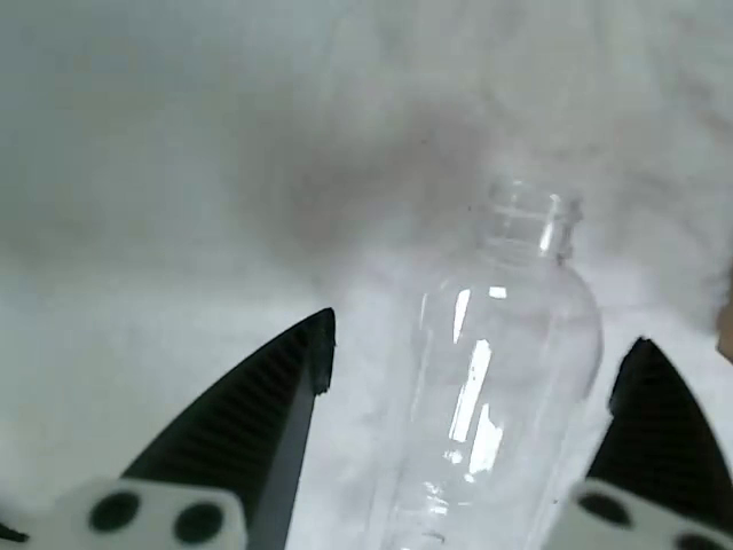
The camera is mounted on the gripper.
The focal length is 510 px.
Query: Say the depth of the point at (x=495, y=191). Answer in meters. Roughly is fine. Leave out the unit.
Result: 0.14
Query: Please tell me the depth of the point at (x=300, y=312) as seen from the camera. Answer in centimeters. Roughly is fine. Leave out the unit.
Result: 14
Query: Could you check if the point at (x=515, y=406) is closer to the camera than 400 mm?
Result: Yes.
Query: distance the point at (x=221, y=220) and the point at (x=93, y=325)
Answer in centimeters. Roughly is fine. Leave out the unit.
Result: 4
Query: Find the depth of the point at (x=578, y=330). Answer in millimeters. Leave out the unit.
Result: 150
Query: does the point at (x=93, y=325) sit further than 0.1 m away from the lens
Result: Yes.
